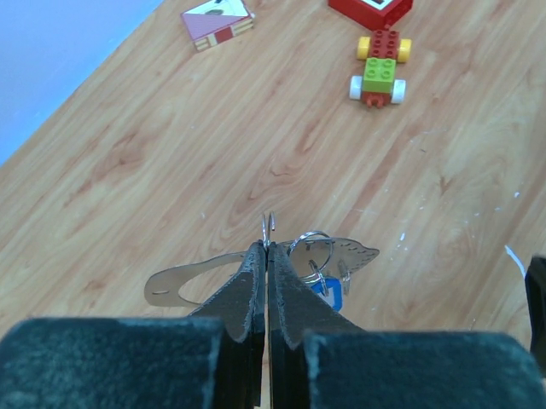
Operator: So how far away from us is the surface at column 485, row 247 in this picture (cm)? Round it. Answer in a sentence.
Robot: The depth of the surface at column 485, row 247 is 36 centimeters.
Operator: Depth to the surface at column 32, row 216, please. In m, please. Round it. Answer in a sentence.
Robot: The distance from the camera to the surface at column 32, row 216 is 0.46 meters.
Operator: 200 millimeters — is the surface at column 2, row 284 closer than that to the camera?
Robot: no
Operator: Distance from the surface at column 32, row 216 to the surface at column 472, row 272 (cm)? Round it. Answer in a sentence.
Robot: Measured point to point, the surface at column 472, row 272 and the surface at column 32, row 216 are 51 centimeters apart.
